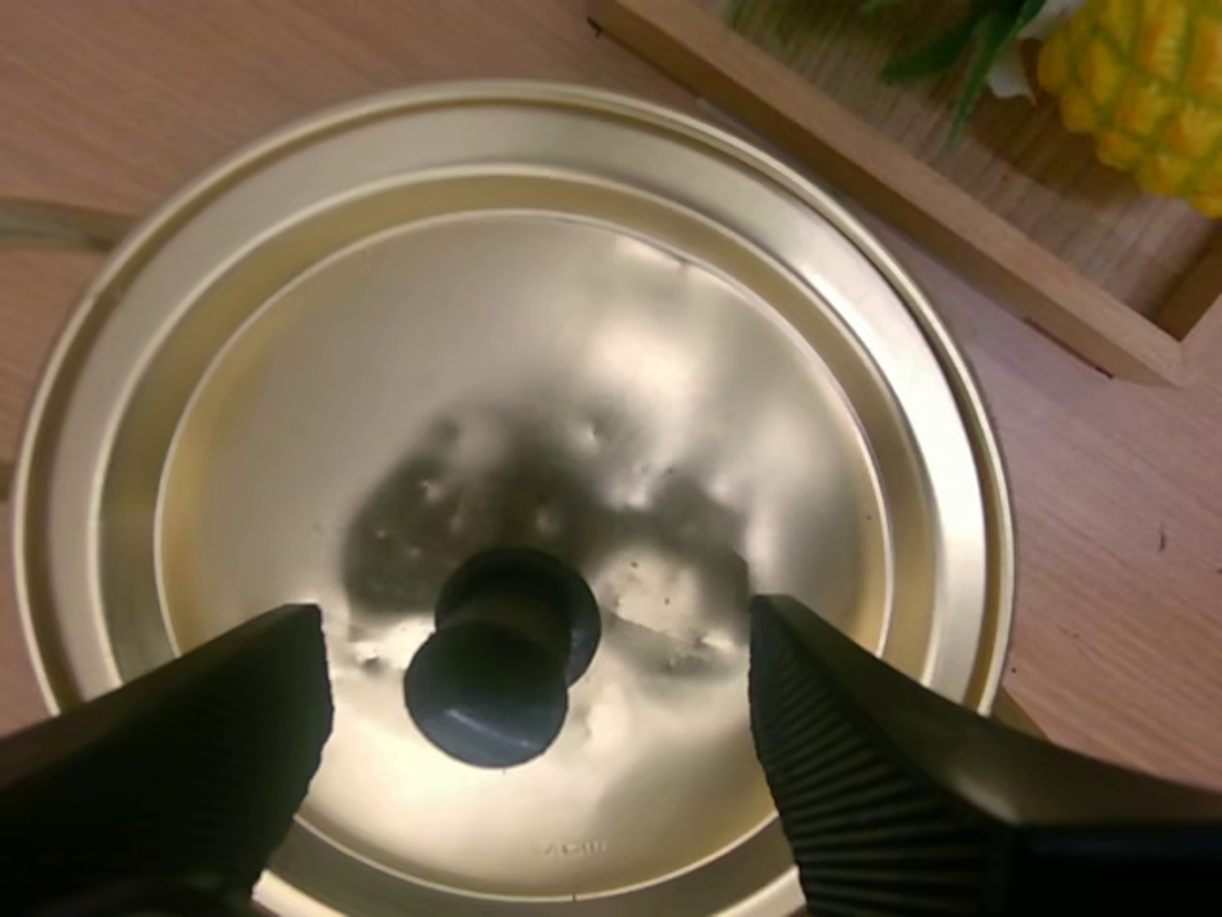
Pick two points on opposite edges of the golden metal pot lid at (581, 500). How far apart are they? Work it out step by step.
Real span ≈ 16.2 cm
Endpoints: (16, 500), (1005, 500)
Apparent span = 1005 − 16 = 989 px
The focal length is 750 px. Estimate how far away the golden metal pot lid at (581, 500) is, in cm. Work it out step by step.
Depth = focal length × real span / apparent span = 750 × 16.2 / 989 = 12.3 cm
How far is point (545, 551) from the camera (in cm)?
13.1
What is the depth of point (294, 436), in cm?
12.8
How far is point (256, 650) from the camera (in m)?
0.095
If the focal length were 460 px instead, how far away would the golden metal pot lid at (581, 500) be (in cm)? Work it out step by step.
Depth = focal length × real span / apparent span = 460 × 16.2 / 989 = 7.5 cm
